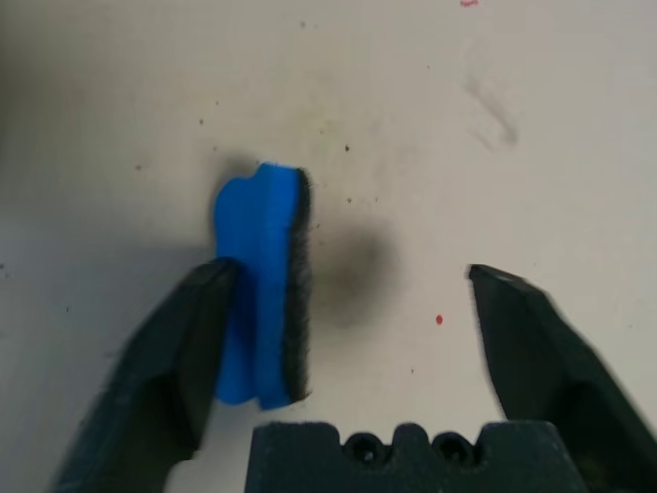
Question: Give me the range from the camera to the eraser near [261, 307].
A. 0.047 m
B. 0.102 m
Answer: B.

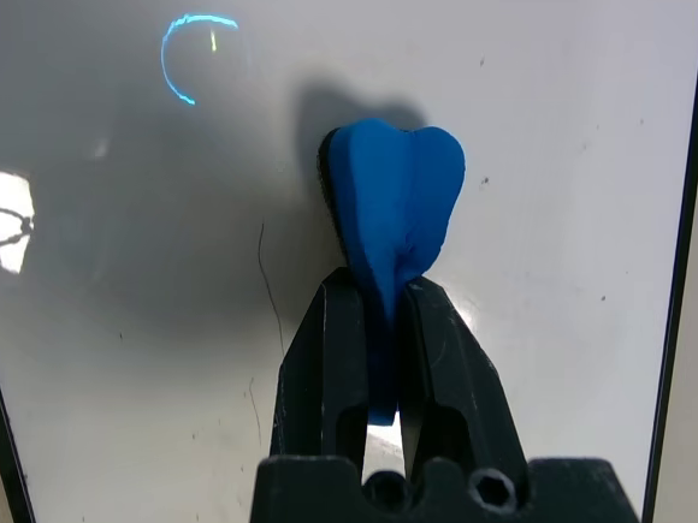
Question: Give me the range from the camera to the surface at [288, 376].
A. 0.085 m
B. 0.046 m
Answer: A.

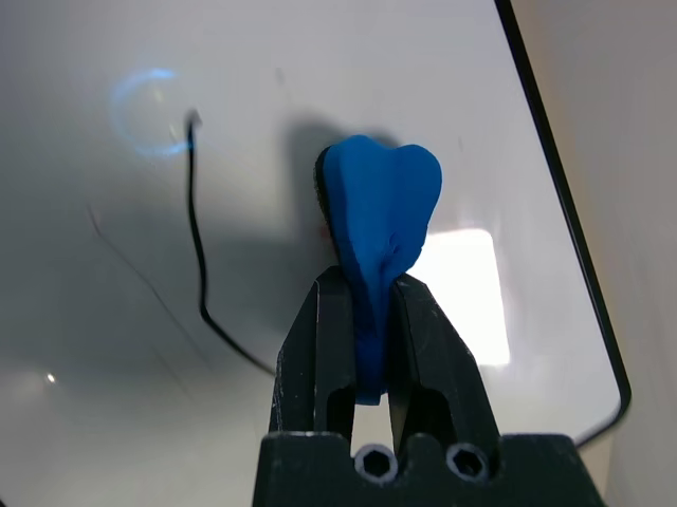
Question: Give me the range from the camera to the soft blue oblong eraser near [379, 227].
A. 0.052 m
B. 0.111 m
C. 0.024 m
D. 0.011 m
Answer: B.

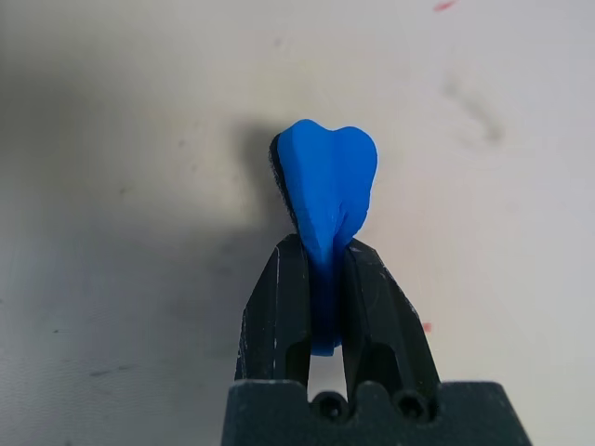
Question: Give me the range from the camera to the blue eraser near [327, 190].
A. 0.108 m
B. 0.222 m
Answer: A.

